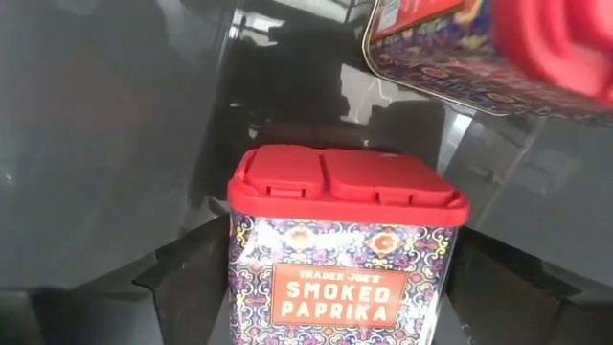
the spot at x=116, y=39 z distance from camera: 10 cm
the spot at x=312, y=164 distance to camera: 10 cm
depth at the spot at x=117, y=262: 13 cm
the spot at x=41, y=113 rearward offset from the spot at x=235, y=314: 2 cm
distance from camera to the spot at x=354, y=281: 8 cm
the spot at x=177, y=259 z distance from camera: 7 cm
